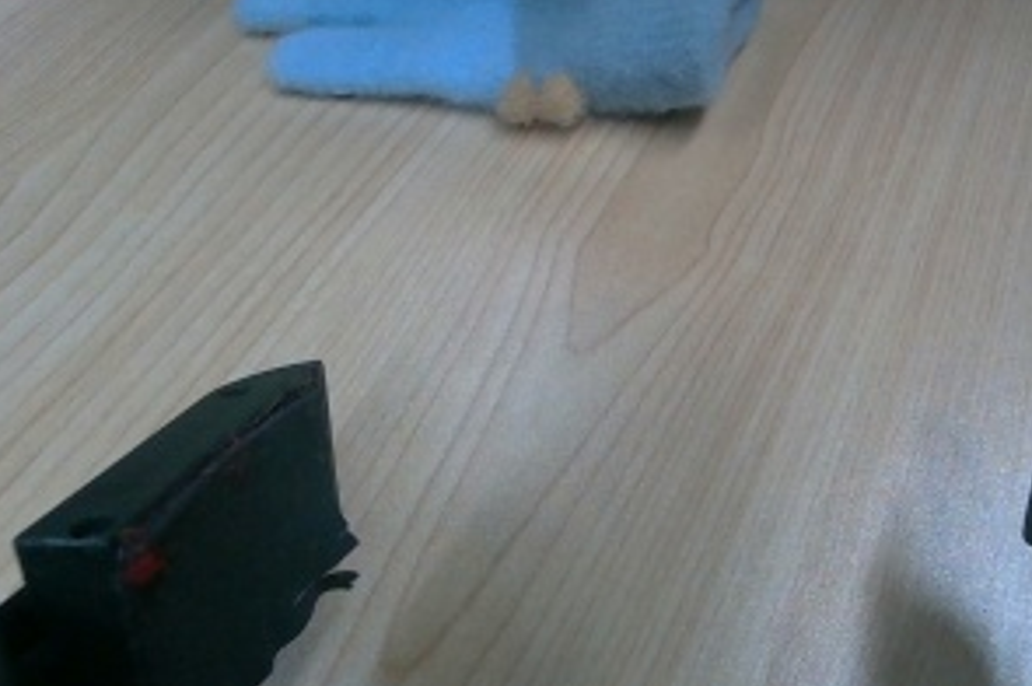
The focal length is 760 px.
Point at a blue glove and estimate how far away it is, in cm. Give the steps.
Location: (547, 36)
Opposite edges: (281, 38), (743, 38)
Apparent size = 743 - 281 = 462 px
Actual size ~ 10.8 cm
Distance from the camera = focal length * actual size / apparent size = 760 * 10.8 / 462 = 17.8 cm
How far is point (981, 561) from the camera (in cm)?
11.1
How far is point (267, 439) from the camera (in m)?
0.075
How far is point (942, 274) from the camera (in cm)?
14.1
